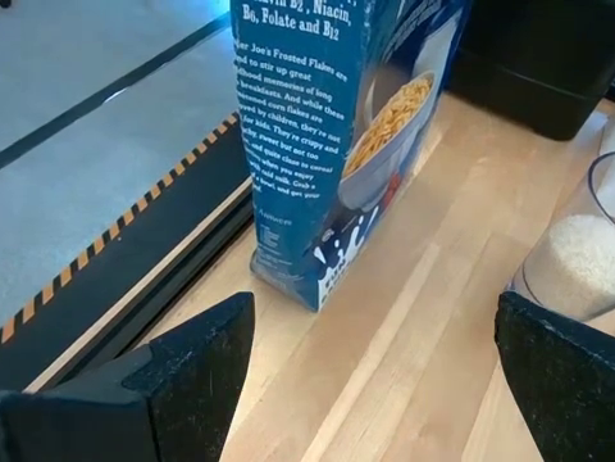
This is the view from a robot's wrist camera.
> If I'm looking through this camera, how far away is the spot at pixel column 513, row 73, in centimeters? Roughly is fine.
47 cm
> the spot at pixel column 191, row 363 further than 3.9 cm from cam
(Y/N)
Y
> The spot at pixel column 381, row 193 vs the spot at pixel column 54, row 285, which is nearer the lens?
the spot at pixel column 381, row 193
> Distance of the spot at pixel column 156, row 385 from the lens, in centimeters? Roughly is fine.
6 cm
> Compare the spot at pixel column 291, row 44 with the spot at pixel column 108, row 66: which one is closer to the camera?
the spot at pixel column 291, row 44
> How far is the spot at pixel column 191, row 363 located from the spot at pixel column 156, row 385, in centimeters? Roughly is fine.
1 cm
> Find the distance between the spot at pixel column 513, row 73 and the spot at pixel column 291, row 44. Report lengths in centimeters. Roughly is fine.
41 cm
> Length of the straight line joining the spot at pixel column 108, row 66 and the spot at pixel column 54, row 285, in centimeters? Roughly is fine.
104 cm
